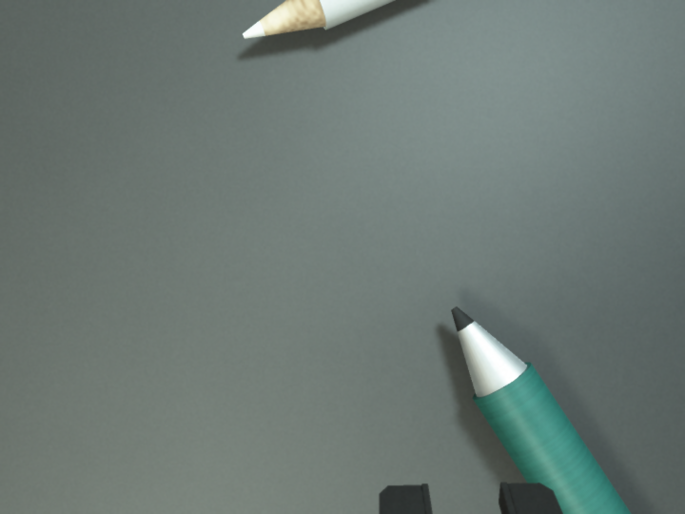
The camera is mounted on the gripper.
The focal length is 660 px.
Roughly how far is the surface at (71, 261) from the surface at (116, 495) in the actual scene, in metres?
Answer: Roughly 0.060m in a straight line.
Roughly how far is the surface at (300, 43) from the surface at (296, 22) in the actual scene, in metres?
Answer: Roughly 0.009m in a straight line.
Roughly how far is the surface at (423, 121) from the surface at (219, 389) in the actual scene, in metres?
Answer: Roughly 0.087m in a straight line.
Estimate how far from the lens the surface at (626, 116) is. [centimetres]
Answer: It's about 17.6cm away.
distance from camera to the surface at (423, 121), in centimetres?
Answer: The depth is 17.5cm.
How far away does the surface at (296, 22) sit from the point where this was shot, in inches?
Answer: Somewhere near 6.6in.
